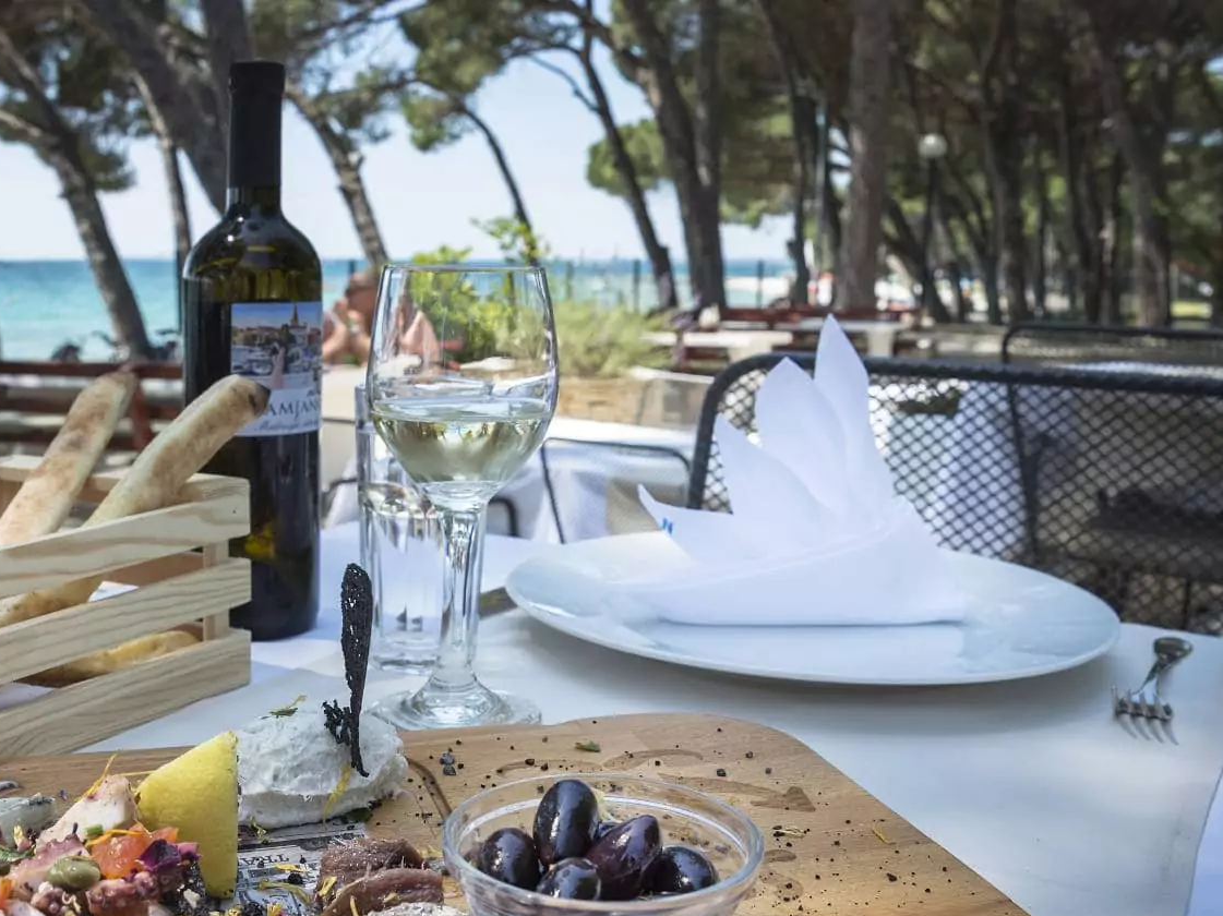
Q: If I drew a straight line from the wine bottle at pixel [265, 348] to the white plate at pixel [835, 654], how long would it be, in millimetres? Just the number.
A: 322
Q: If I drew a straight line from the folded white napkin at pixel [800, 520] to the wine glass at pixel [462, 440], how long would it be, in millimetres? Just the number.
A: 239
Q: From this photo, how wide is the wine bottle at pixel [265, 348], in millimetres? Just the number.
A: 66
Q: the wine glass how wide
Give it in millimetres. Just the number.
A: 74
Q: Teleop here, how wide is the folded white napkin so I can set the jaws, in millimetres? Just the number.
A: 143
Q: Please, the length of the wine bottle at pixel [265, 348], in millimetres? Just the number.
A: 290
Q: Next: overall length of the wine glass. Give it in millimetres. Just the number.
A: 205
